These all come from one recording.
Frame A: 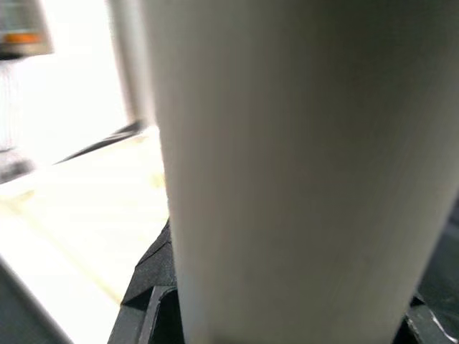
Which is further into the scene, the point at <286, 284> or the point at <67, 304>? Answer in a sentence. Comparing the point at <67, 304> and the point at <286, 284>, the more distant object is the point at <67, 304>.
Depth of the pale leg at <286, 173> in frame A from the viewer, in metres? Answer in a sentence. The depth at the pale leg at <286, 173> in frame A is 0.044 metres.
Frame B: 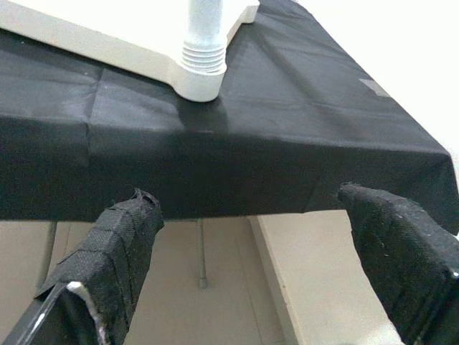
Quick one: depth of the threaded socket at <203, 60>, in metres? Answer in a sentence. From where the picture was taken, the threaded socket at <203, 60> is about 0.237 metres away.
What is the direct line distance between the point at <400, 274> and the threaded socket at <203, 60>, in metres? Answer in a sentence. Going straight from the point at <400, 274> to the threaded socket at <203, 60> covers 0.211 metres.
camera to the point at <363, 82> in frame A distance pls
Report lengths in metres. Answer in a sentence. Along the camera's viewing axis, the point at <363, 82> in frame A is 0.040 metres out.
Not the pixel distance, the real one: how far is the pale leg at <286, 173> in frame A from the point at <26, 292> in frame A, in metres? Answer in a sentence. In the real scene, the pale leg at <286, 173> in frame A and the point at <26, 292> in frame A are separated by 0.264 metres, point to point.
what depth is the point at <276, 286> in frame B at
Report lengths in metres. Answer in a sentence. From where the picture was taken, the point at <276, 286> in frame B is about 0.869 metres away.
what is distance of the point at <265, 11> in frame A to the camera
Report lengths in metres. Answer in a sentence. The camera is separated from the point at <265, 11> in frame A by 0.038 metres.
